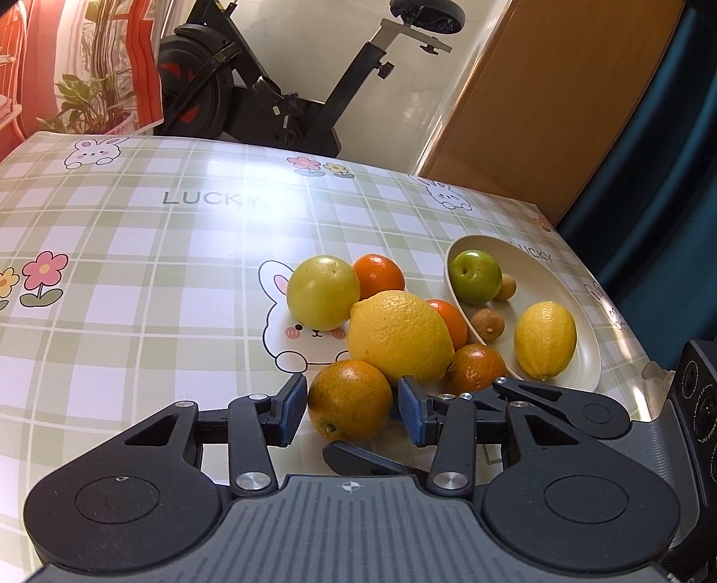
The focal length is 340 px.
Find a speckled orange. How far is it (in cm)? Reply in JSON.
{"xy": [350, 399], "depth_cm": 14.2}
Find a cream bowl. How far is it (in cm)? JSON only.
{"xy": [583, 314], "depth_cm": 31.3}
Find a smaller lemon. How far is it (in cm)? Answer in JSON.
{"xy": [545, 339], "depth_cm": 22.3}
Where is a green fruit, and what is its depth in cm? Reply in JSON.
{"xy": [475, 276], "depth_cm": 26.0}
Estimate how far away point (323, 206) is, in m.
0.322
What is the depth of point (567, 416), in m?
0.139
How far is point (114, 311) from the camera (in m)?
0.172
